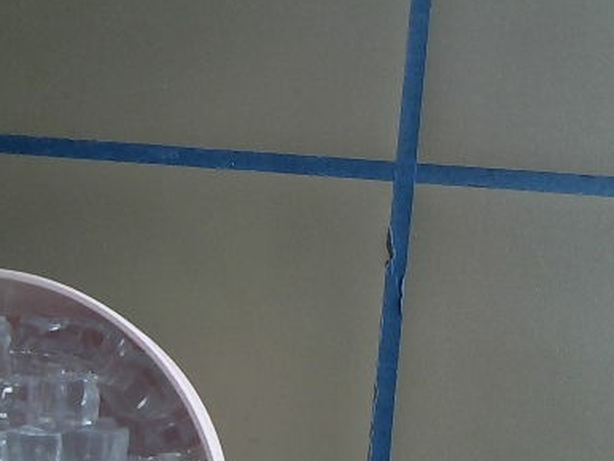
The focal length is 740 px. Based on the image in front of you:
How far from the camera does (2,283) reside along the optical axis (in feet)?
0.970

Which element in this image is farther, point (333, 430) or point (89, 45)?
point (89, 45)

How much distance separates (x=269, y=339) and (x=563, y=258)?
0.496ft

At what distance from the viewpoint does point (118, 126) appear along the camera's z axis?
39.3 cm

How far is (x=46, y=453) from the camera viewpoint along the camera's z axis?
31.5cm

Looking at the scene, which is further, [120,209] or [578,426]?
[120,209]

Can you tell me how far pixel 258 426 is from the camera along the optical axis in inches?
14.28

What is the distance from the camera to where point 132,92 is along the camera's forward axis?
394 mm

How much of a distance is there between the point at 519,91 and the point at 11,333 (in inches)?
10.50

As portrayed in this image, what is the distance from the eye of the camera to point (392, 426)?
35.4cm

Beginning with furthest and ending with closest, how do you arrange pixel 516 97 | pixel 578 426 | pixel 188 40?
pixel 188 40, pixel 516 97, pixel 578 426

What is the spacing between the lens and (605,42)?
36.5cm

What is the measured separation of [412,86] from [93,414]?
21.8 cm

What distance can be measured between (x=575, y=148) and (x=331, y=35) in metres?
0.136

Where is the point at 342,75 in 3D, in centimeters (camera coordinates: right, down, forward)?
(1.9, -7.9, 38.1)

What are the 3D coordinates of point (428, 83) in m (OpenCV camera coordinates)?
(0.062, -0.074, 0.374)

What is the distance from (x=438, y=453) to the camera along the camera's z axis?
1.148 feet

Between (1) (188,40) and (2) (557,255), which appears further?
(1) (188,40)

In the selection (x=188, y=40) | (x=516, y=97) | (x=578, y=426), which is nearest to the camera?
(x=578, y=426)

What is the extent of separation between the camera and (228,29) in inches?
15.43

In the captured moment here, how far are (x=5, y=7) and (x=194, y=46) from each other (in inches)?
4.16

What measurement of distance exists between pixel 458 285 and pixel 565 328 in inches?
2.19

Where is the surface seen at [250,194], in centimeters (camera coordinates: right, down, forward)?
(-2.9, -1.8, 37.9)
